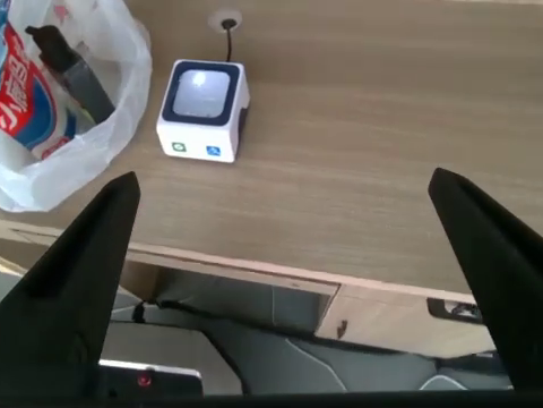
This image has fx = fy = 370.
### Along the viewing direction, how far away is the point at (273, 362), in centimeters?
102.3 cm

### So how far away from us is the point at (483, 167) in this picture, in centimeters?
47.7 cm

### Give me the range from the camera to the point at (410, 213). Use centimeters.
45.1 cm

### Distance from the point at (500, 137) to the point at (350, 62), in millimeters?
229 mm

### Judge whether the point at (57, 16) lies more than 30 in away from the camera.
no

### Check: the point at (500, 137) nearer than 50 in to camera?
yes

